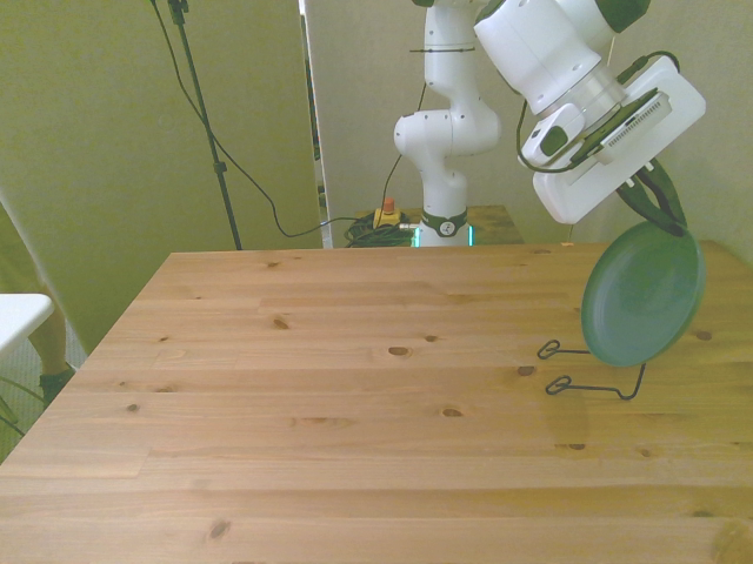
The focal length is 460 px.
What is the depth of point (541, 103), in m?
0.514
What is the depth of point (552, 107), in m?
0.507
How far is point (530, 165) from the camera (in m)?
0.536
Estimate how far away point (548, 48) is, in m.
0.480
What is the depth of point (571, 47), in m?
0.482
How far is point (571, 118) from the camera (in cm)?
49.8
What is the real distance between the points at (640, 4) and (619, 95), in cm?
11.1
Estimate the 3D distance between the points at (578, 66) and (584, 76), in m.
0.015
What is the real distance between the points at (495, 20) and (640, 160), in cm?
22.5
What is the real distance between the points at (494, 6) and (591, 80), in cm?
12.8
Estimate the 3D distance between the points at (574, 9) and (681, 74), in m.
0.137
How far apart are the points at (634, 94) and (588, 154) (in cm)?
7.7
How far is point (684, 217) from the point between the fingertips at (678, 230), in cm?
2.0
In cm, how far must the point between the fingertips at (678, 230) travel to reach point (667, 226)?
2.3
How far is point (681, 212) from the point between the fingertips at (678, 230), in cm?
2.6
